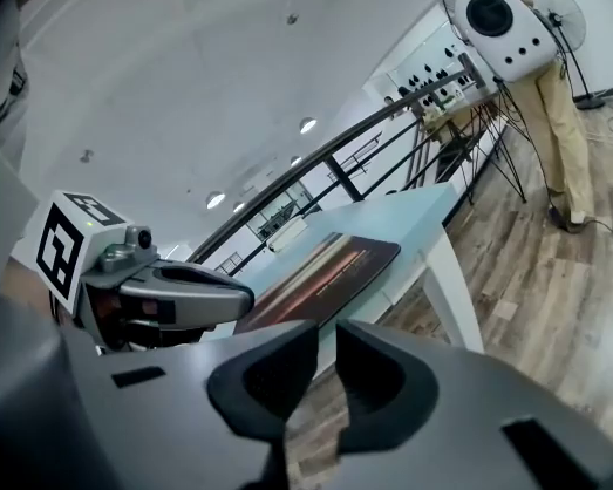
- I'd like the distance from the camera to the spot at x=188, y=225. Report lengths in feet. No need to be exact.
- 16 feet
- From the camera, how far is the spot at x=266, y=212, in feet? No need to be exact.
- 24 feet
- Tell me the distance from the camera to the spot at x=268, y=211. Report lengths in feet. No need to be exact.
- 24 feet
- the depth at the spot at x=465, y=168, in feet? No need to be exact.
- 4 feet
- For the log: distance between the spot at x=278, y=185 and the spot at x=188, y=225, in feet? No need to be exact.
- 17 feet
- Camera-to-spot at x=278, y=185 range, in feet? No need to be exact.
- 3 feet
- Compute the norm of the vector from the spot at x=266, y=212 to the spot at x=338, y=297. Report lengths in feet. No need to be exact.
- 25 feet
